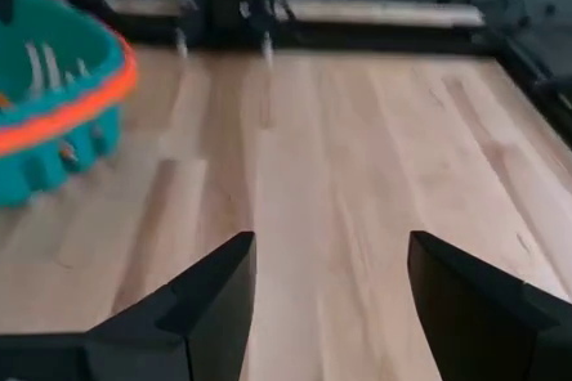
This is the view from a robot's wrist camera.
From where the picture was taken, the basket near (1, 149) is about 24.8 cm away.
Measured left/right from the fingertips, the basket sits 18.8 cm to the left.
